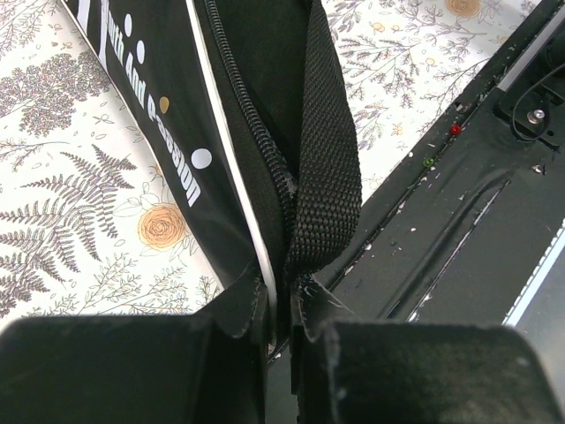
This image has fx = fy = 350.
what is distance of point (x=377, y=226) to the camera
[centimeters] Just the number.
29.7
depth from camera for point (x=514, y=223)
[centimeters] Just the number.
29.8
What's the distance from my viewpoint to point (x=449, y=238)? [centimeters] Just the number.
29.3
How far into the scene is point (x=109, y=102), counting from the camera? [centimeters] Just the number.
32.6
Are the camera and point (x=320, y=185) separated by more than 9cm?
yes
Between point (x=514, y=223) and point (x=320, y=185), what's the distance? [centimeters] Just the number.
26.1
